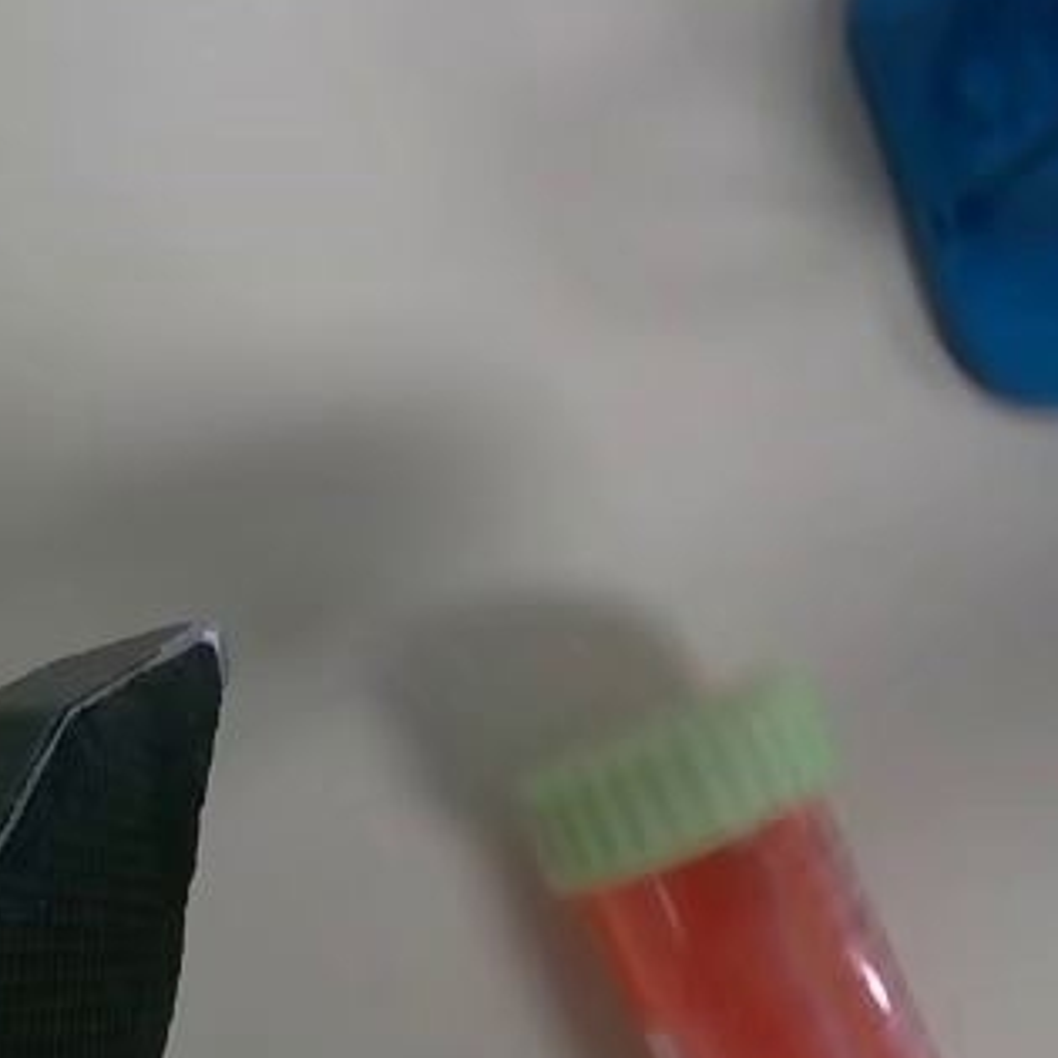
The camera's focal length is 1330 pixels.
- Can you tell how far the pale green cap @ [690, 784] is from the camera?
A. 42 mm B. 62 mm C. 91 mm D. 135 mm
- D. 135 mm
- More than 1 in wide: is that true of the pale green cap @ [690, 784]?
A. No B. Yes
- A. No
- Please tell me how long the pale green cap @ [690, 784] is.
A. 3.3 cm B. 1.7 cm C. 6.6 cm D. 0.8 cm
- A. 3.3 cm
